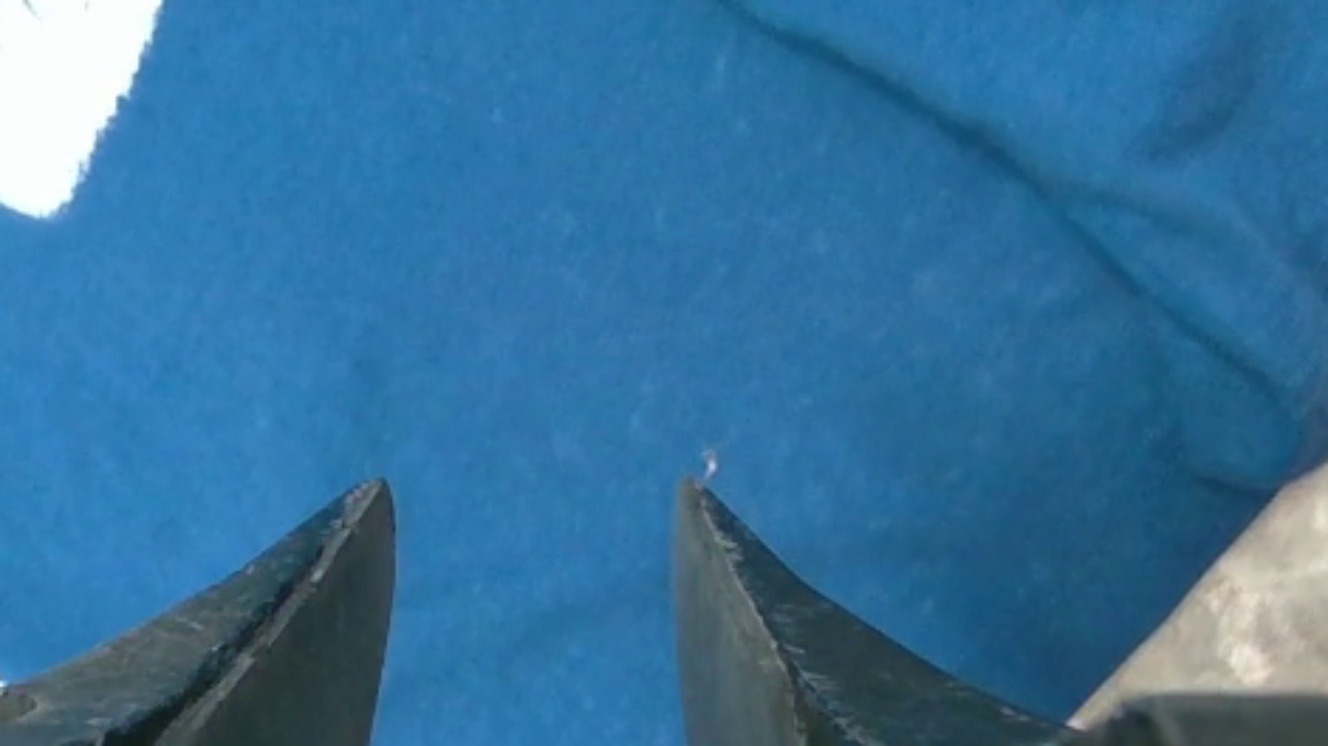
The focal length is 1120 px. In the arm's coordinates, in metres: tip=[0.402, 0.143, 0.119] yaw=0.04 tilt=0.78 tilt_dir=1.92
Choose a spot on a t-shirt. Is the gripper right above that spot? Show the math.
T-shirt: pixel (888, 117)
Spot straight below the gripper: (681, 396)
Error right in the image ≈ 0.042 m
Error up in the image ≈ 0.059 m
Image right, in the arm's axes = (cos(yaw), sin(yaw)) = (cos(0.04), sin(0.04)) = (0.999, 0.040)
Image up, in the arm's axes = (-sin(yaw), cos(yaw)) = (-0.040, 0.999)
Move = error right × image right + error up × image up = 0.042 × (0.999, 0.040) + 0.059 × (-0.040, 0.999) = (0.040, 0.061) m
Goal = tip + move = (0.402, 0.143) + (0.040, 0.061) = (0.442, 0.204) m
Distance to move = √(0.040² + 0.061²) = 0.073 m
Lined up (within 0.02 m)? 0.073 ≥ 0.02, so no
